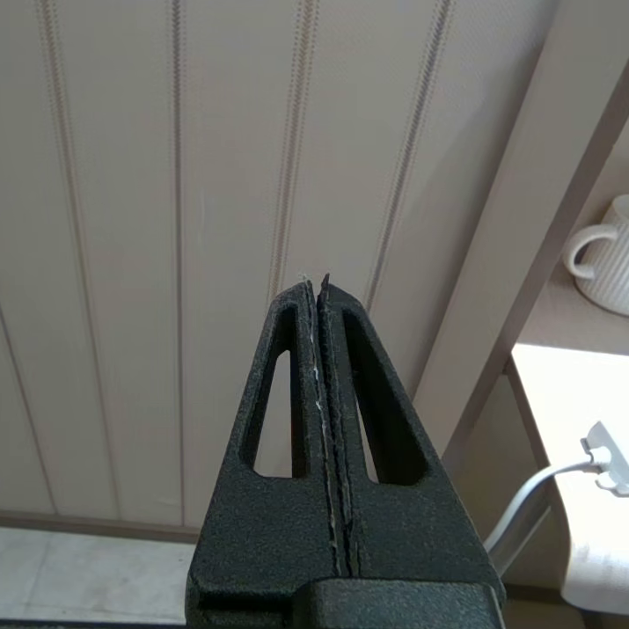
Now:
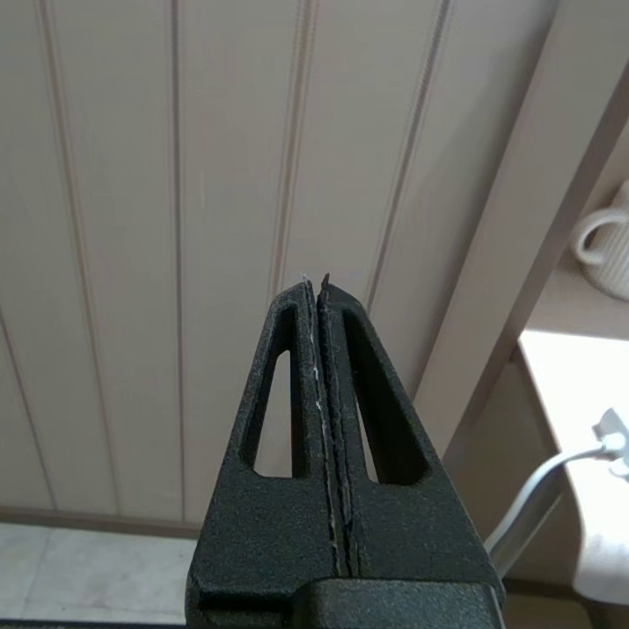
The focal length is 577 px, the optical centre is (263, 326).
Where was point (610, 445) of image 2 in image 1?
[598, 458]
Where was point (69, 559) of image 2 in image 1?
[70, 563]
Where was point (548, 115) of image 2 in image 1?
[540, 135]
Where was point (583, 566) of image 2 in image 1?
[571, 576]
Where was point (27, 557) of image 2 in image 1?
[28, 561]
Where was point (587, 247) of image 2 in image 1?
[578, 262]
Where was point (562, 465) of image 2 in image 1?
[551, 478]
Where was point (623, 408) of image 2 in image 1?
[611, 421]
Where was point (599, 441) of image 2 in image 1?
[587, 454]
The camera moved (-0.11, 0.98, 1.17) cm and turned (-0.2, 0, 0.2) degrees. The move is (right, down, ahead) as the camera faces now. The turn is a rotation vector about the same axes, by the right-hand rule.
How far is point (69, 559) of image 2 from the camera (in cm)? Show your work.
In image 1: (70, 563)
Lens distortion: small
With the camera's turn undone = (70, 563) rotated by (0.2, 0, -0.2) degrees = (71, 561)
Disparity in x = 71 − 69 = 2 px, too small to triangulate
Depth by eye ≈ 101.9 cm
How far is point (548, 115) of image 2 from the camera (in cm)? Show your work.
In image 1: (540, 135)
Lens distortion: small
With the camera's turn undone = (540, 135) rotated by (0.2, 0, -0.2) degrees = (540, 132)
Disparity in y = 132 − 115 = 17 px
Pixels from centre = 132 − 326 = -194 px
Depth = (focal length × move down − pixels from centre × move ahead) / disparity = (577 × 0.98 − (-194) × 1.17) / 17 = (565.46 − (-226.98)) / 17 = 792.44 / 17 = 46.6 cm
